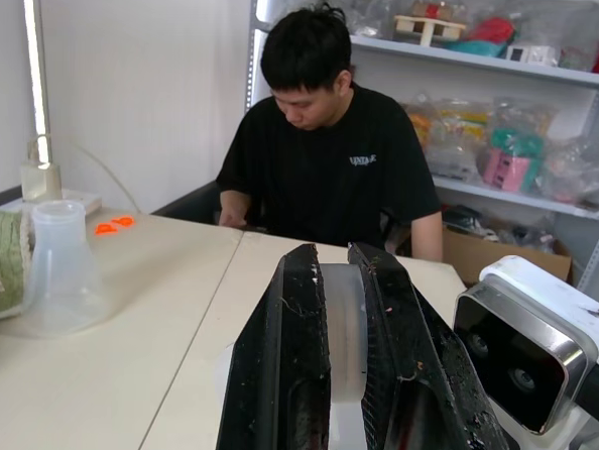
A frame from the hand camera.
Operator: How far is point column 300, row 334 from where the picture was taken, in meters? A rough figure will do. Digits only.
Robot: 0.07
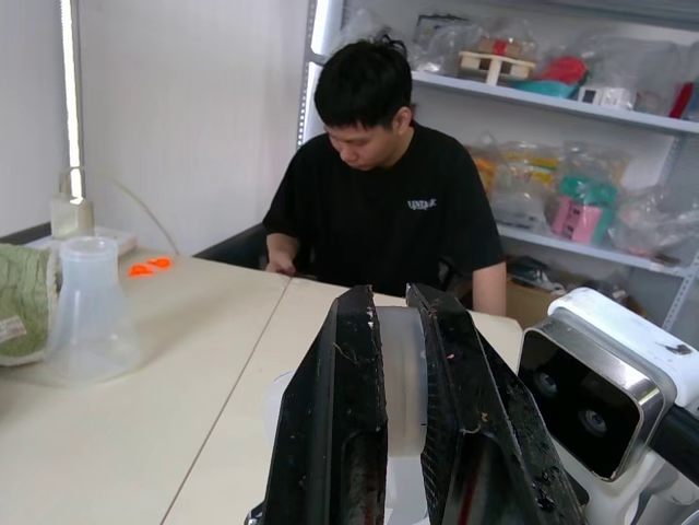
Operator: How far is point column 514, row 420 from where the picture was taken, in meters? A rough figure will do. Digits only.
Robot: 0.06
